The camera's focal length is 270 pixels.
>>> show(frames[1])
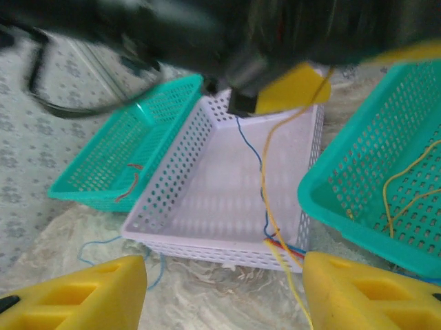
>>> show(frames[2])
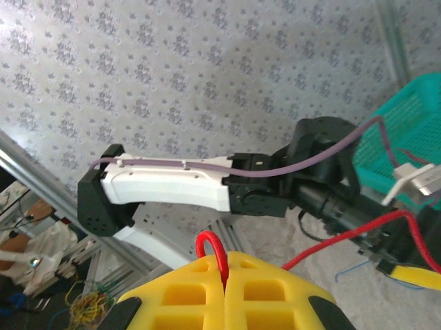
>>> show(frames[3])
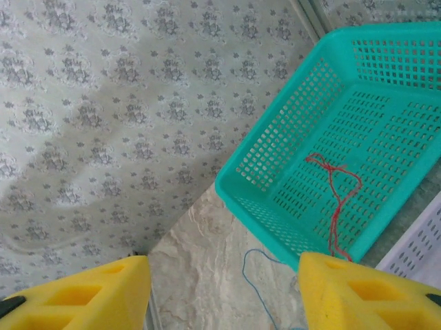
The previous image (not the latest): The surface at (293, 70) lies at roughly 75.0 cm from the camera.
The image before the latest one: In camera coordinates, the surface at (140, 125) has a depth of 70.4 cm.
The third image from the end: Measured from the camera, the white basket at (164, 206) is 45.5 cm away.
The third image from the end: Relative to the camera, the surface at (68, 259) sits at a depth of 52.5 cm.
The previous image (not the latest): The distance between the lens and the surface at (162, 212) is 81.8 cm.
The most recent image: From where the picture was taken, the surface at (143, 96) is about 54.0 cm away.
